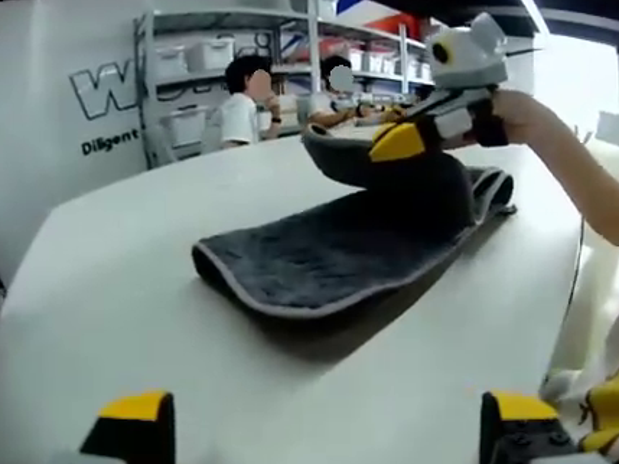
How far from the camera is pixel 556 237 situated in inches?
11.31

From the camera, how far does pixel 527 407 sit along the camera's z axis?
2.83 inches

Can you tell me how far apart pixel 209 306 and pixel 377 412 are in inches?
6.29

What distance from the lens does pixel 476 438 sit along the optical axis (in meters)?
0.107

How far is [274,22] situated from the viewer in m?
2.507

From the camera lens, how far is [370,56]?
3.107 m

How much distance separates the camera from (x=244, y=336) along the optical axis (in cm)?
20.2

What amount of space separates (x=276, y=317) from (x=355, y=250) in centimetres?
9.1

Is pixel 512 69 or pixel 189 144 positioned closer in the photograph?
pixel 189 144

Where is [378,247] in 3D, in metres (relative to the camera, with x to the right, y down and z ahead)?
(0.061, 0.013, 0.262)

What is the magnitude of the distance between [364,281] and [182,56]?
2394 millimetres

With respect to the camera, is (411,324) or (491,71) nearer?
(411,324)

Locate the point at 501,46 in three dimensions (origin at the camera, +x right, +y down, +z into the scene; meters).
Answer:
(0.187, -0.197, 0.222)

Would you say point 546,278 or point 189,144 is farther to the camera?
point 189,144

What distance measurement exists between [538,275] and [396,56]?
4.412 meters

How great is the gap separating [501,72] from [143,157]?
271.2 centimetres

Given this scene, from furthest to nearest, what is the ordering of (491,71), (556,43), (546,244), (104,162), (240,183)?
(556,43)
(104,162)
(240,183)
(546,244)
(491,71)

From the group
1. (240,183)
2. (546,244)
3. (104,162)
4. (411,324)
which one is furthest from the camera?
(104,162)

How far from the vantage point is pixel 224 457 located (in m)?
0.117

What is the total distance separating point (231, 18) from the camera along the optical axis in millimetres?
2134

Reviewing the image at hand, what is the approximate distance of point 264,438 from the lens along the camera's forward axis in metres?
0.127

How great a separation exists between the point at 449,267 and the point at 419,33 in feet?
18.802

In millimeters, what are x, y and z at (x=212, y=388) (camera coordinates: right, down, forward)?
(-61, 93, 160)
